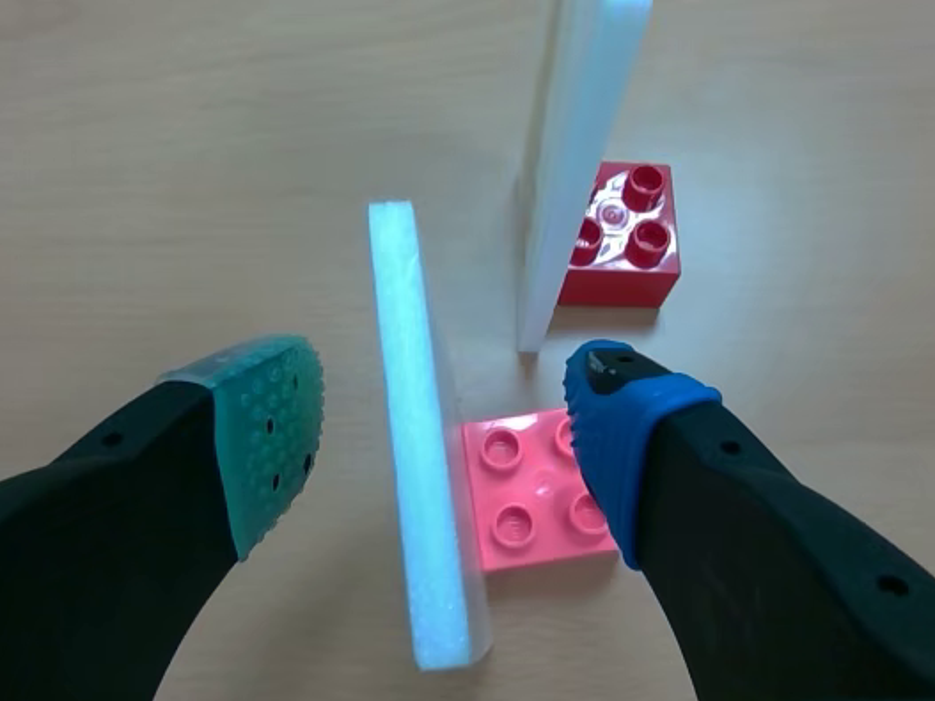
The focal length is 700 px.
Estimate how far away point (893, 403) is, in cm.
17.7
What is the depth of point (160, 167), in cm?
20.0
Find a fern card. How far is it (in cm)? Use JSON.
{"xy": [586, 121], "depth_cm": 9.2}
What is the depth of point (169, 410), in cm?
7.6
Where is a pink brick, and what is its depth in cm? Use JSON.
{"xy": [533, 497], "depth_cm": 15.6}
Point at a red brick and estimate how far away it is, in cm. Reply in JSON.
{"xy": [630, 242], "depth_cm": 16.6}
